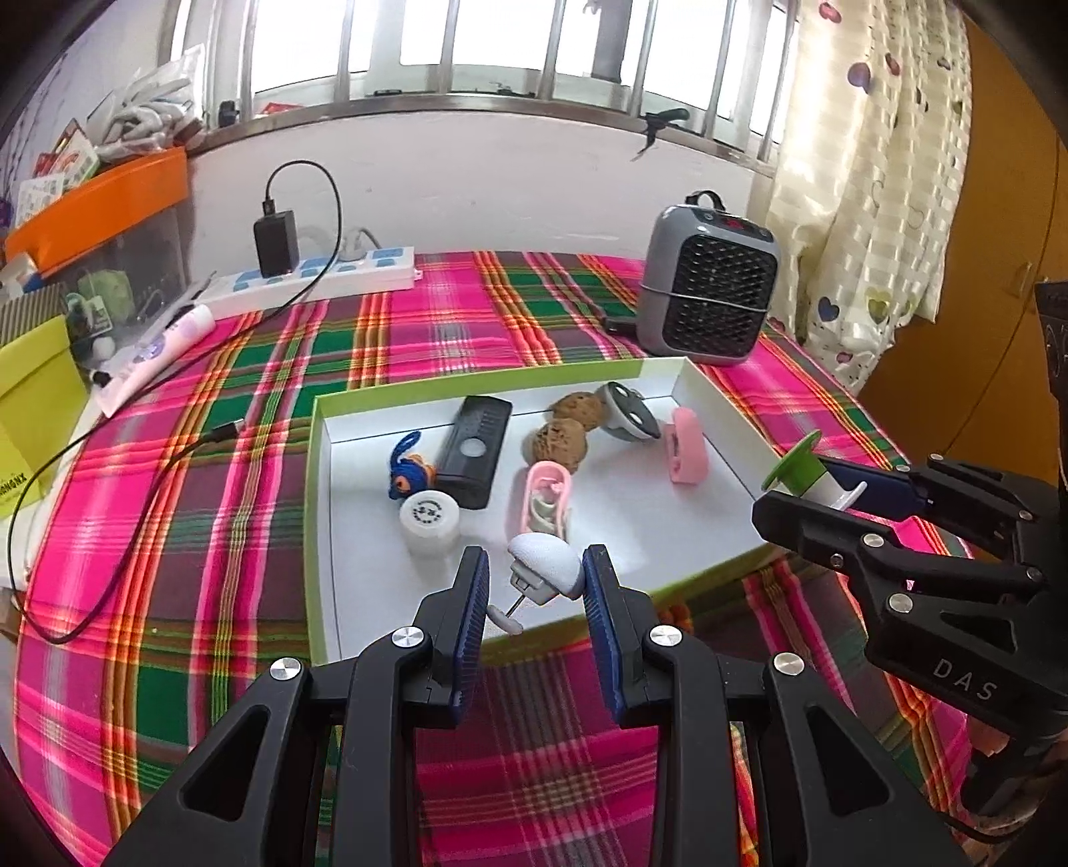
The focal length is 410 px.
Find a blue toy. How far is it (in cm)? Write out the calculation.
Pixel: (405, 471)
Edge pixels: (389, 465), (431, 466)
Size in the image = sqrt((431 - 389)^2 + (466 - 465)^2) = 42 px
True size: about 2.1 cm
Depth = focal length * true size / size in the image = 410 * 2.1 / 42 = 20.5 cm
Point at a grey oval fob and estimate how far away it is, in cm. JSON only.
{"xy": [625, 413], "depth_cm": 23.5}
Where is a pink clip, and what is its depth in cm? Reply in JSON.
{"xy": [547, 497], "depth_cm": 19.8}
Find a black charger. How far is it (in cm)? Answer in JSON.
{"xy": [276, 239], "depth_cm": 31.5}
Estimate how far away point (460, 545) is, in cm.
18.6
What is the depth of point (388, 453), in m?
0.220
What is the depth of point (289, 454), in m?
0.213
